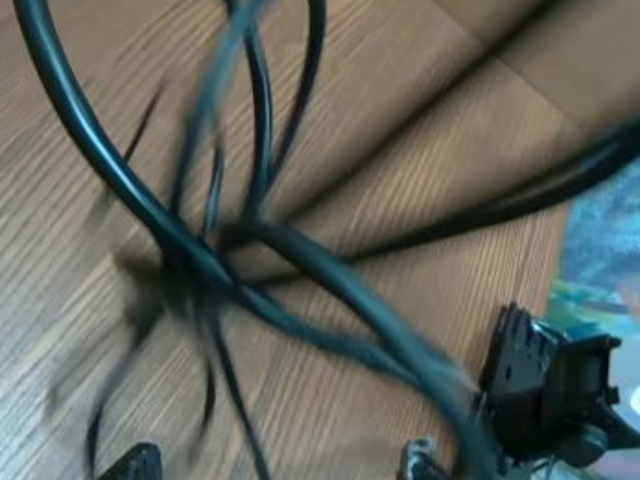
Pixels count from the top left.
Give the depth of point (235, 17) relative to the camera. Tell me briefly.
That's 68.4 cm.
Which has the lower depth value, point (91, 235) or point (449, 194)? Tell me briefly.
It's point (91, 235).
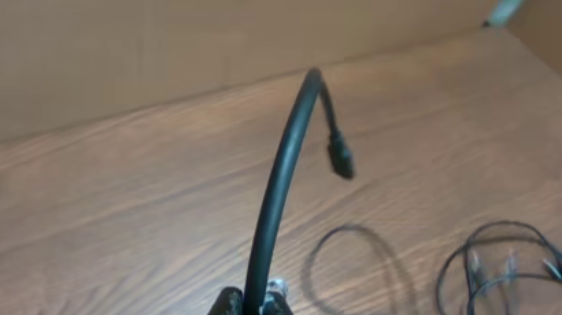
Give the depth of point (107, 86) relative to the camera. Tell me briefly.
That's 63.4 cm.
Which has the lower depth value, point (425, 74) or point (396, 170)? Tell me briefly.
It's point (396, 170).
